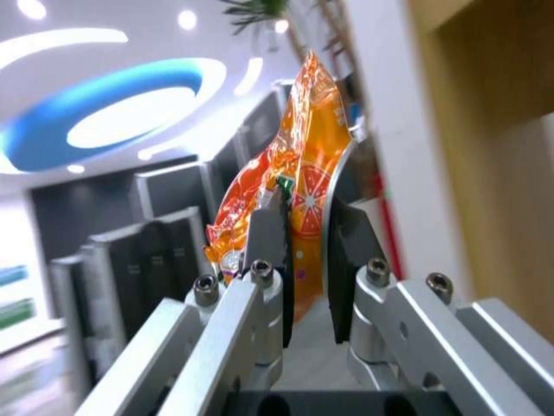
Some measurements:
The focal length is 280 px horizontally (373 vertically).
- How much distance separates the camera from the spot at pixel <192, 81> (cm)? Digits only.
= 511.1
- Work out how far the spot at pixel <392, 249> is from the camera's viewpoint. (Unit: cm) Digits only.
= 147.0
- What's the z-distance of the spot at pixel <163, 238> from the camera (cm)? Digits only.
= 144.9
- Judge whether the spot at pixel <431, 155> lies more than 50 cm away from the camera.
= Yes.
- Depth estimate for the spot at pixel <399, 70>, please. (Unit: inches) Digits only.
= 43.7
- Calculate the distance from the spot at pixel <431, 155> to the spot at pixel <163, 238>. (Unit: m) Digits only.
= 1.272
